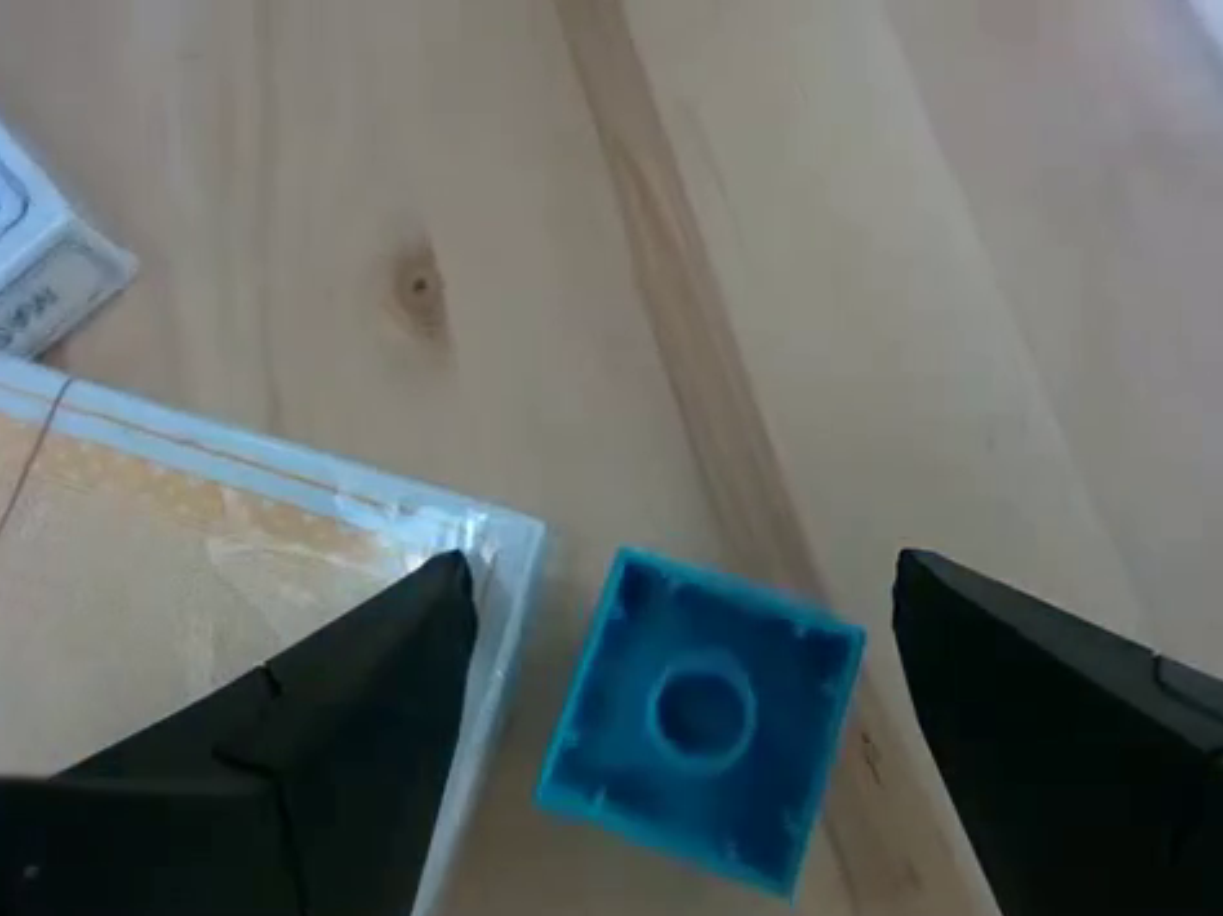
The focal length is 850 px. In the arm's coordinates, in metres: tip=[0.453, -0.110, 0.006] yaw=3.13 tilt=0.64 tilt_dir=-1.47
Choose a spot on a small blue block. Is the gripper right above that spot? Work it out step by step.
Small blue block: at (690, 757)
Going straight down, the gripper lands at: (702, 607)
Error right in the picture ≈ -0.002 m
Error up in the picture ≈ -0.019 m
Picture right, in the arm's axes = (cos(yaw), sin(yaw)) = (cos(3.13), sin(3.13)) = (-1.000, 0.012)
Picture up, in the arm's axes = (-sin(yaw), cos(yaw)) = (-0.012, -1.000)
Move = error right * picture right + error up * picture up = -0.002 * (-1.000, 0.012) + (-0.019) * (-0.012, -1.000) = (0.002, 0.019) m
Target = tip + move = (0.453, -0.110) + (0.002, 0.019) = (0.455, -0.091) m
Length of the move = sqrt(0.002^2 + 0.019^2) = 0.019 m
Lined up (within 0.02 m)? 0.019 < 0.02, so yes
